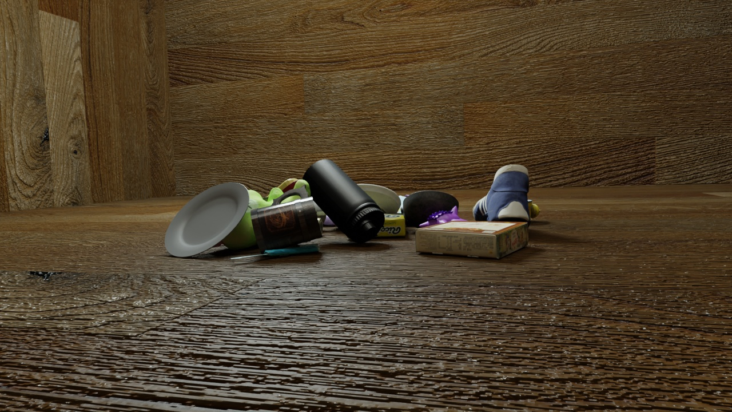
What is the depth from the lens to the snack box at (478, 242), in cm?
87.8
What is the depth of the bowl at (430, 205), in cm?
113.3
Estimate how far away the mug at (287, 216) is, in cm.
92.1
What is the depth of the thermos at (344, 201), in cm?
102.9
